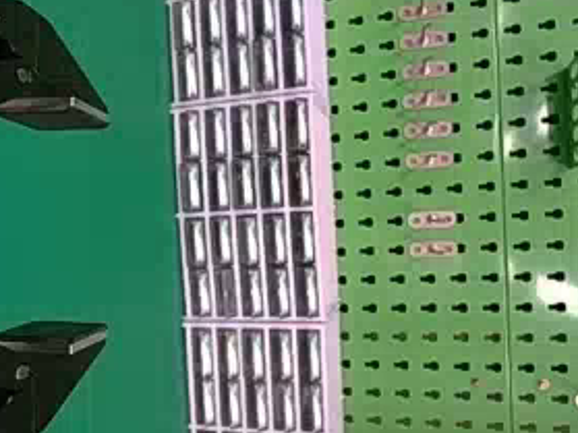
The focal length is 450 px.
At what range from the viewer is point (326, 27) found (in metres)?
0.79

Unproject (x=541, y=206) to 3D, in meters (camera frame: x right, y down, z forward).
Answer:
(0.404, -0.016, 0.703)

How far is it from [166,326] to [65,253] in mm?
230

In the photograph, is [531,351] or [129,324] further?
[531,351]

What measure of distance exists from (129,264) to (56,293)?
12.6 cm

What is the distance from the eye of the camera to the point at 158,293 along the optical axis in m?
0.64

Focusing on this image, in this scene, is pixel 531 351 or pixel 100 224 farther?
pixel 531 351

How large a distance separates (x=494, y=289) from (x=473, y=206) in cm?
14.0

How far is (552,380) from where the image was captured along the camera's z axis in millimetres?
701

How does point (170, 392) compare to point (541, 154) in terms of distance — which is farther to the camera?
point (541, 154)

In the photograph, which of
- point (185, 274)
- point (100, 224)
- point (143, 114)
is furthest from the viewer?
point (185, 274)

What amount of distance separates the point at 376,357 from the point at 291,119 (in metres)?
0.43

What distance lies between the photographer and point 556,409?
700mm

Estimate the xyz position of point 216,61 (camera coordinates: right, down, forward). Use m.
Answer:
(-0.109, -0.234, 0.680)

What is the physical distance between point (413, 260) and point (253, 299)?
11.06 inches

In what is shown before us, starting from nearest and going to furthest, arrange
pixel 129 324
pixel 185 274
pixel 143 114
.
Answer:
pixel 129 324 → pixel 143 114 → pixel 185 274

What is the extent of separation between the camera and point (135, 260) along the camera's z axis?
1.949ft

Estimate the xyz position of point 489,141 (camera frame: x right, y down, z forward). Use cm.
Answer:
(32.8, -12.2, 72.3)

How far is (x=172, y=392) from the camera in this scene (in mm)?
660

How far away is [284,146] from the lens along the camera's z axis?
64.6cm

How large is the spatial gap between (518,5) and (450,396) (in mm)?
652

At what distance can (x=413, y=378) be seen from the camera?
0.76 metres

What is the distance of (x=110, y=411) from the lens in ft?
1.74
